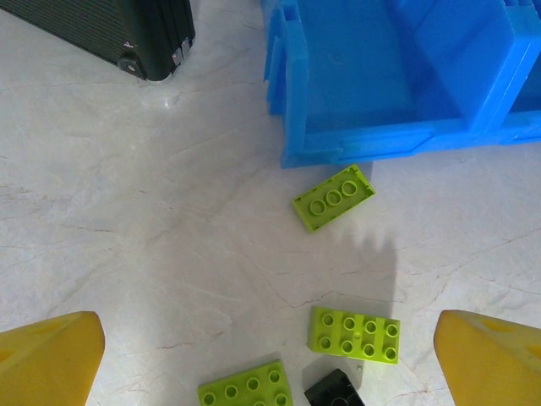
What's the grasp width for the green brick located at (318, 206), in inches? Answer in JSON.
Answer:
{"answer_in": 1.2}
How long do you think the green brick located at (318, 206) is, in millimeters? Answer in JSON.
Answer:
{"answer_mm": 65}
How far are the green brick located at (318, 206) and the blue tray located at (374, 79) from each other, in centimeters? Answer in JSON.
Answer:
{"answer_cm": 14.1}
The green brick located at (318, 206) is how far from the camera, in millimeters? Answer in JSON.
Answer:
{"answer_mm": 274}
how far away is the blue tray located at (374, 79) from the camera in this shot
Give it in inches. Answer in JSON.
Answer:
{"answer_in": 12.4}
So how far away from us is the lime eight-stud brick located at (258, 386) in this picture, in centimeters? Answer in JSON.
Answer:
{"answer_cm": 23.2}
